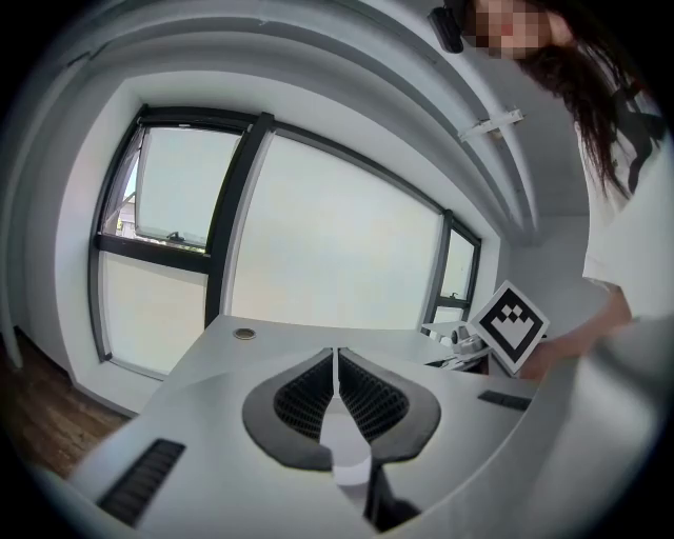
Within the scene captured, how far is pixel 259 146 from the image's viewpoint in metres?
0.668

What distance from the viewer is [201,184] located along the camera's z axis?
2.188ft

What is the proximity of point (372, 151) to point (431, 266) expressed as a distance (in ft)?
3.602

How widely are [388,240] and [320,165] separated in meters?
0.684

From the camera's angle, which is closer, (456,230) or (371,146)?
(371,146)

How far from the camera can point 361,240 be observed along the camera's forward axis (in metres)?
1.036

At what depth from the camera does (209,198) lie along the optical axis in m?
0.699

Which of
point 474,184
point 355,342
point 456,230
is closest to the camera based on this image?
point 355,342

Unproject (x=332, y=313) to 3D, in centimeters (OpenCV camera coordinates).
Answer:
(-3.7, 28.1, 101.2)

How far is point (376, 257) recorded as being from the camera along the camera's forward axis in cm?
109.9

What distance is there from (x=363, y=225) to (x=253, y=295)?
80.5cm

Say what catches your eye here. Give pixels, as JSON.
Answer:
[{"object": "white plate", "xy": [344, 455]}]

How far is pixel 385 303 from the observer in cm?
118.3

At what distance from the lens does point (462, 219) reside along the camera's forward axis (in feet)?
4.503

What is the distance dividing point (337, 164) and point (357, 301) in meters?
0.923

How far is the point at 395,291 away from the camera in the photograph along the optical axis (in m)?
1.207

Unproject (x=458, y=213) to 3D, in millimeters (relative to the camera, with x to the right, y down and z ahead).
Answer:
(1177, -557, 1286)

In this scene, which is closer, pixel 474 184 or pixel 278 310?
pixel 278 310
